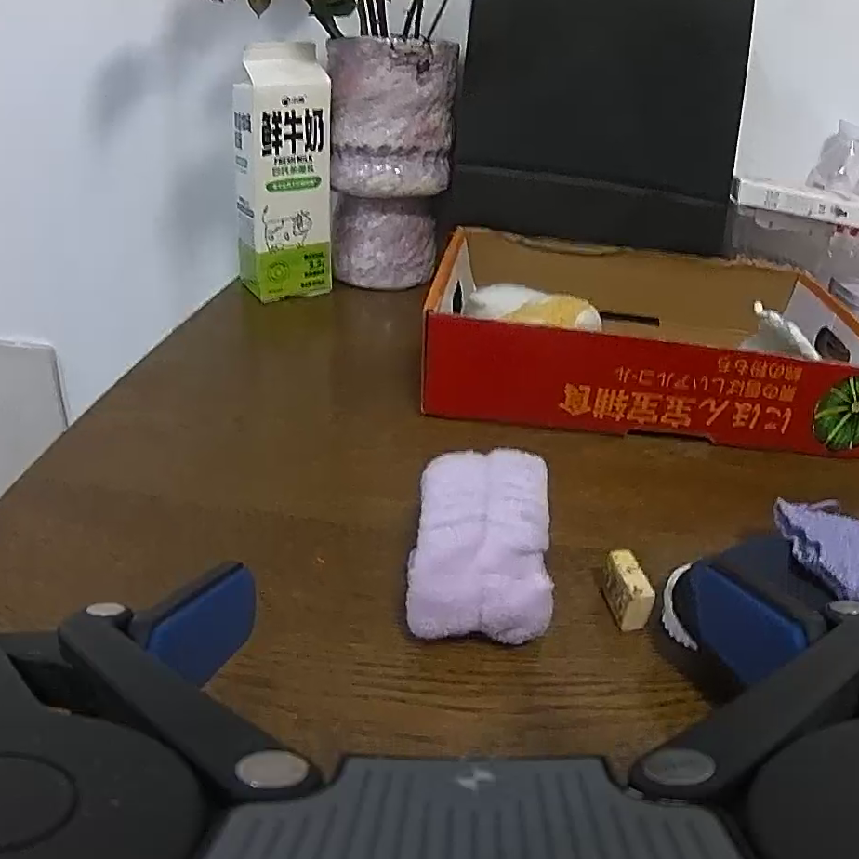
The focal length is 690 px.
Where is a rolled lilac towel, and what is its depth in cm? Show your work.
Position in the image: (481, 558)
Edges: (413, 546), (548, 546)
Apparent size = 548 − 413 = 135 px
Real size ≈ 5.3 cm
Depth = focal length × real size ÷ apparent size = 690 × 5.3 ÷ 135 = 27.1 cm
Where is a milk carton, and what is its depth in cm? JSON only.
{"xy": [284, 173], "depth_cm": 56.9}
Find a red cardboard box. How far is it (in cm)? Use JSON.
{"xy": [656, 399], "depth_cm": 42.5}
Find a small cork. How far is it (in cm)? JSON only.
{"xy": [627, 588], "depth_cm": 28.4}
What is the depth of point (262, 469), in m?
0.38
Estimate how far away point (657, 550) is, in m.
0.34
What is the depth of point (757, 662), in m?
0.11
